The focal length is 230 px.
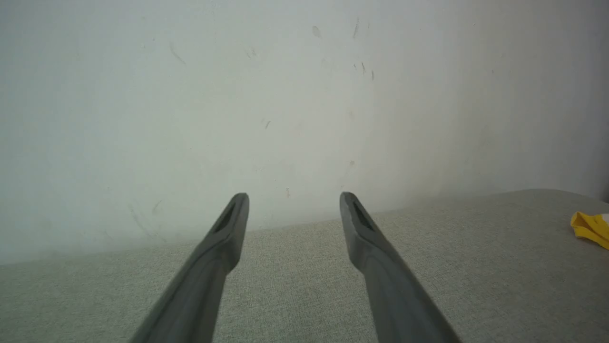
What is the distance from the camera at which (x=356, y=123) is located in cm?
42.3

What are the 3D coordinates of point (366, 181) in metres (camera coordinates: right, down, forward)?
(0.126, 0.034, 0.471)

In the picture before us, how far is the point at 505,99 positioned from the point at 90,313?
732 millimetres

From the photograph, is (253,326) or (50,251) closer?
(253,326)

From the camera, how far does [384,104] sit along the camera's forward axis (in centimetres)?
42.2

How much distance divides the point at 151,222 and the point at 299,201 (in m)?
0.263

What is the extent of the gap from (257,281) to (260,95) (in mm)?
263

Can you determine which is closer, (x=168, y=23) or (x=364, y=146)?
(x=168, y=23)

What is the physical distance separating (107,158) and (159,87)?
0.140 meters

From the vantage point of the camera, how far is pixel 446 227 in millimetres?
308

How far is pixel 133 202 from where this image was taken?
1.265ft

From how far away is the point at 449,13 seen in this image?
15.53 inches

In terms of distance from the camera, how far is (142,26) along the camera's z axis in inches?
12.09

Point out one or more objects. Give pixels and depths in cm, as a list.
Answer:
- white wall (285, 95): 37.9 cm

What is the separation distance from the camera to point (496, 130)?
50.4 centimetres

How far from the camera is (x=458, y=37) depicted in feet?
1.354

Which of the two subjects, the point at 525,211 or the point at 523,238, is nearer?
the point at 523,238

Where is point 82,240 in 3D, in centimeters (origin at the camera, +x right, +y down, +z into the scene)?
(-37.8, 13.1, 38.8)
